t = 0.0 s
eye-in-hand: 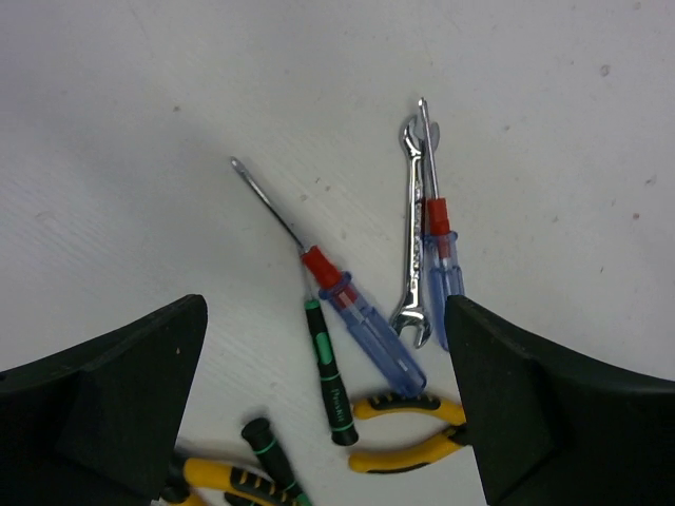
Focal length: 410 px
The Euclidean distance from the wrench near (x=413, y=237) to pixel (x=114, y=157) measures 18 cm.
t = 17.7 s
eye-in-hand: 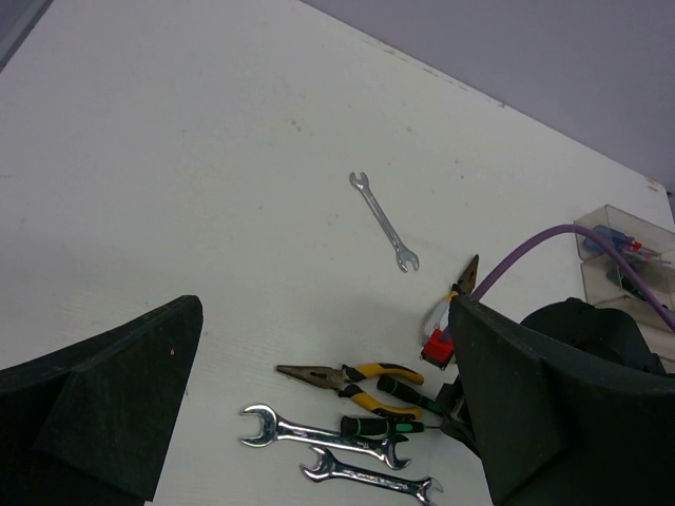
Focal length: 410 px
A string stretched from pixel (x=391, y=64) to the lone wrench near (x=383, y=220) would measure 29 cm.
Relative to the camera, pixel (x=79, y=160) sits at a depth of 40 cm.
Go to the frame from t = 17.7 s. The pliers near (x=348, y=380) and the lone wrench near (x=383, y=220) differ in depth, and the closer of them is the pliers.
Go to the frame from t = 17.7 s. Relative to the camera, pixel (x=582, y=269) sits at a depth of 66 cm.
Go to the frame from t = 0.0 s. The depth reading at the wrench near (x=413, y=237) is 27 cm.
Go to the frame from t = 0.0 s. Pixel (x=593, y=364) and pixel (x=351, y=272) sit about 19 cm from each other.
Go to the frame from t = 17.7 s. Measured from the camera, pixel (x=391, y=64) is 65 cm away.
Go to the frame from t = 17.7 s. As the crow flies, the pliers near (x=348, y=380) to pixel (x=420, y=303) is 14 cm.
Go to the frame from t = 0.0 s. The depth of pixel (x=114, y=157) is 22 cm.
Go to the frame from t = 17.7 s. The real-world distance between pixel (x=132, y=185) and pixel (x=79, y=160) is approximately 5 cm.
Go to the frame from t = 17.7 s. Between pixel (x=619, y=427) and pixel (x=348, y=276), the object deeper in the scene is pixel (x=348, y=276).
